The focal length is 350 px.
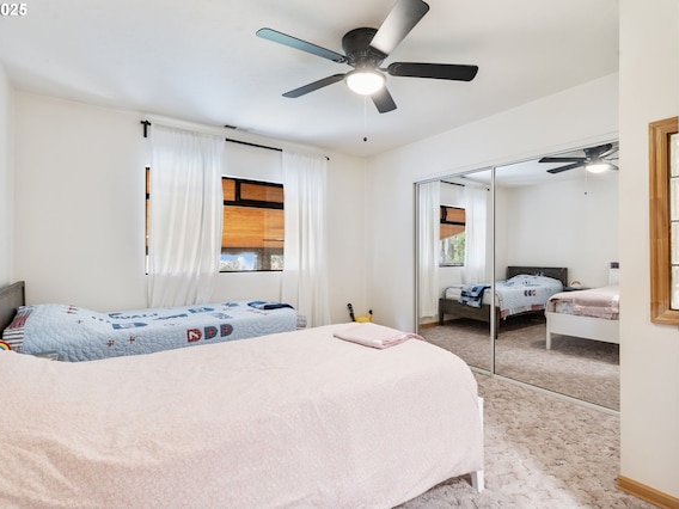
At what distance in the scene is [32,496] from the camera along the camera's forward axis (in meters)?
0.89

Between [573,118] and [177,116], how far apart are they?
3.69m

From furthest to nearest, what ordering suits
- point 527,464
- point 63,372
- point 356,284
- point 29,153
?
point 356,284
point 29,153
point 527,464
point 63,372

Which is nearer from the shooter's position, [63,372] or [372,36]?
[63,372]

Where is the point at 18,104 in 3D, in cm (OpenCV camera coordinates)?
(-272, -127, 309)

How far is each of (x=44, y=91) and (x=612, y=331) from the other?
517 cm

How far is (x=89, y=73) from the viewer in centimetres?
275

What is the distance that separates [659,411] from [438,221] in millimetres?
2844

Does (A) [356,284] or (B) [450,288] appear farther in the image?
(A) [356,284]

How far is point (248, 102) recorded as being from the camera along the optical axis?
127 inches

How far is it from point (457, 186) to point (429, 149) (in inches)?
23.8

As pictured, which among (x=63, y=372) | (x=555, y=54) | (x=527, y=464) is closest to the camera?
(x=63, y=372)

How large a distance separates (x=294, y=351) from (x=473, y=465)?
1.05 metres

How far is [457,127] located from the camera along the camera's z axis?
12.4ft

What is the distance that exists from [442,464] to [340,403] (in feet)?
2.05

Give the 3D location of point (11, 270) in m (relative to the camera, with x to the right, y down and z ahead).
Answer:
(-2.73, 0.14, 3.04)

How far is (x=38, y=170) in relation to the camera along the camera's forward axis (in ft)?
10.4

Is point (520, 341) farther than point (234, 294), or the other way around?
point (234, 294)

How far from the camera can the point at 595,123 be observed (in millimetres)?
2686

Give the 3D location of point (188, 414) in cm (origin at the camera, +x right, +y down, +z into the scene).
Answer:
(-50, 53, 117)

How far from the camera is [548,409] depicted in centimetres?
268

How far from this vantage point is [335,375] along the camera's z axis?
1514 millimetres

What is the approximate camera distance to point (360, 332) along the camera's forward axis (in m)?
2.16
